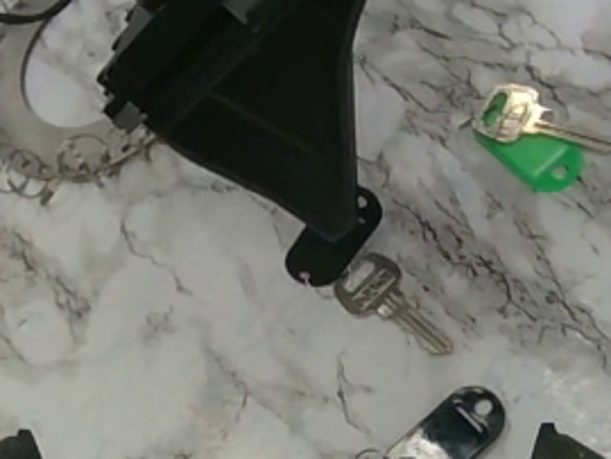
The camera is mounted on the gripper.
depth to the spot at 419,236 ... 334 mm
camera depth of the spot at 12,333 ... 391 mm
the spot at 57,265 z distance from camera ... 397 mm
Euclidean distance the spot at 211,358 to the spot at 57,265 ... 95 mm
